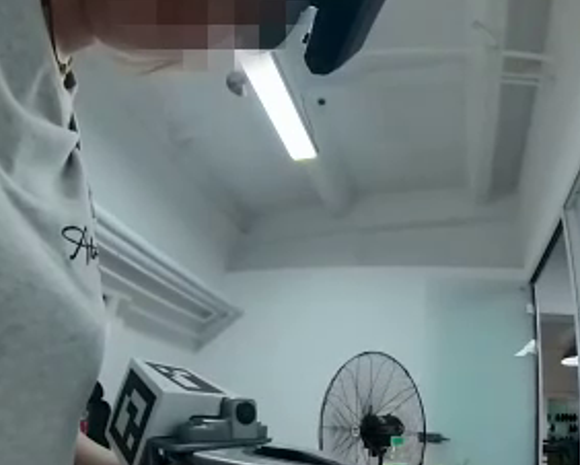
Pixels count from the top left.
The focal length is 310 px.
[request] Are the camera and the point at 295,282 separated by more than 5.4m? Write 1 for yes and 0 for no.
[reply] 0
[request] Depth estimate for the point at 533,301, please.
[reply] 1.93m
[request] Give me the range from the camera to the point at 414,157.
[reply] 2.91m
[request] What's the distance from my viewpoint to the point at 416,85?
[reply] 2.37m
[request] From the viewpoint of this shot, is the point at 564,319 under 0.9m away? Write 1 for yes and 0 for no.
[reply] 0
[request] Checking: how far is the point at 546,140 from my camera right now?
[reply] 1.77m
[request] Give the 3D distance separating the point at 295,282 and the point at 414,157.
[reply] 1.66m
